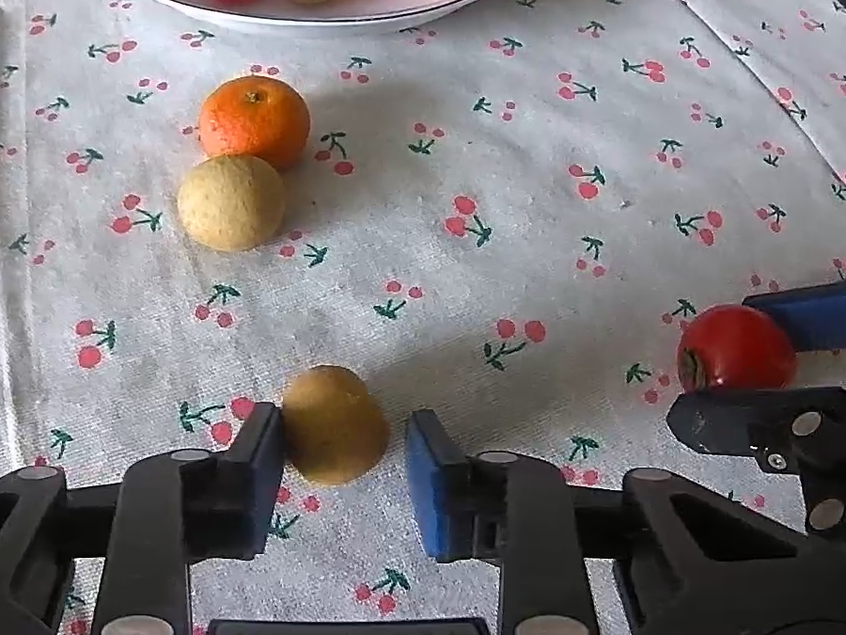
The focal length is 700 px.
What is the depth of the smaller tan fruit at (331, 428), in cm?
15.0
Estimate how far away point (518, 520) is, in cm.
8.4
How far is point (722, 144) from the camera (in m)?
0.230
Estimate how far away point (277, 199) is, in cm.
18.9
